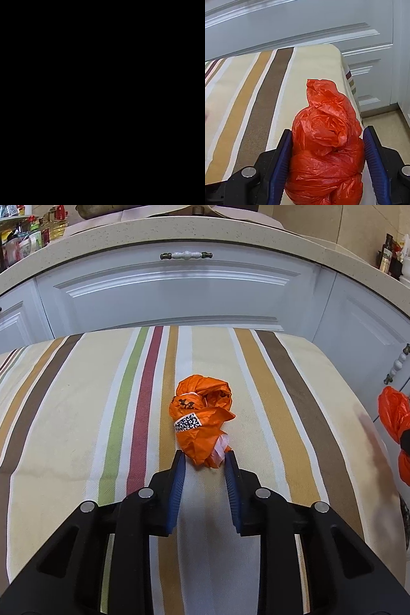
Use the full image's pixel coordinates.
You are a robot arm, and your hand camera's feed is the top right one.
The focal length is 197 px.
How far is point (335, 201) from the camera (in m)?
0.093
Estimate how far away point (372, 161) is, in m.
0.095
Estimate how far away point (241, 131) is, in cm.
19.2
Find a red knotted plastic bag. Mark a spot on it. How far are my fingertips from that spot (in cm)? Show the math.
Where the fingertips would meet: at (329, 140), depth ~ 12.9 cm
Red knotted plastic bag: at (327, 155), depth ~ 10.0 cm
Ahead = object depth - fingertip depth = 10.0 - 12.9 = -2.9 cm
Right of the fingertips ~ -0.2 cm
Down from the fingertips ~ 0.0 cm
Distance = sqrt(ahead**2 + right**2 + down**2) = sqrt((-2.9)**2 + (-0.2)**2 + 0.0**2) = 2.9 cm
